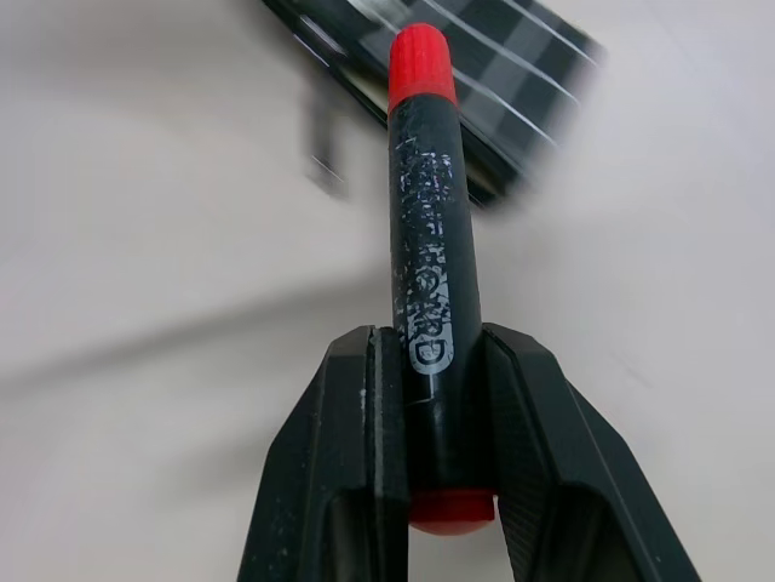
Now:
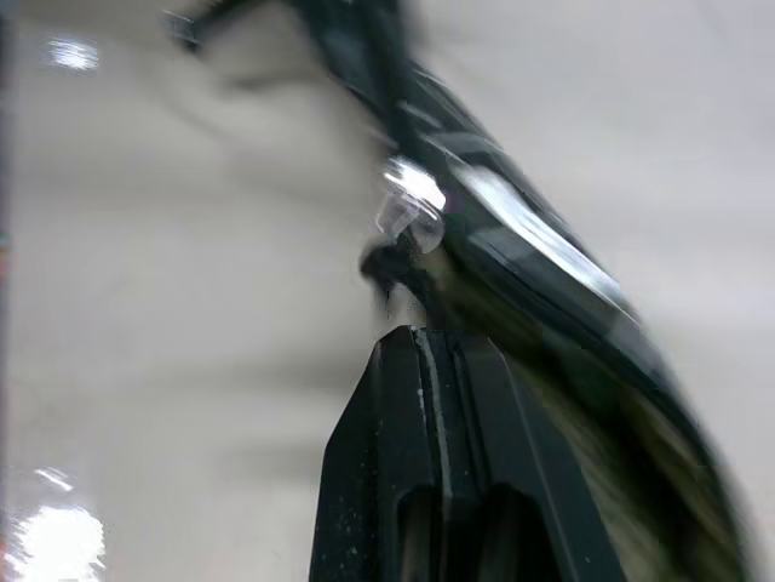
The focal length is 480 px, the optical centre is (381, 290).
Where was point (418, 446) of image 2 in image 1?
on the gripper
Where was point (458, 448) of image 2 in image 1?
on the gripper
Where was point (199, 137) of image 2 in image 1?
out of view
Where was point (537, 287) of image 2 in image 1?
moved
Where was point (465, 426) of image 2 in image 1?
on the gripper
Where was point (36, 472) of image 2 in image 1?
out of view
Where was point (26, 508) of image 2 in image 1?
out of view
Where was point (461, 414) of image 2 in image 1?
on the gripper
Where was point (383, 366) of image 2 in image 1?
on the gripper
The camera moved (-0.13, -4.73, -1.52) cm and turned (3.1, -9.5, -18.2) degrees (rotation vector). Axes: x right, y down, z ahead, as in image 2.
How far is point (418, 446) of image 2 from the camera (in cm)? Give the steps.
In image 1: it moves with the camera, so can't triangulate
Depth by eye ~ 6.1 cm
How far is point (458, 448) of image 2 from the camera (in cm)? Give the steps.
In image 1: it moves with the camera, so can't triangulate
Depth by eye ~ 6.3 cm
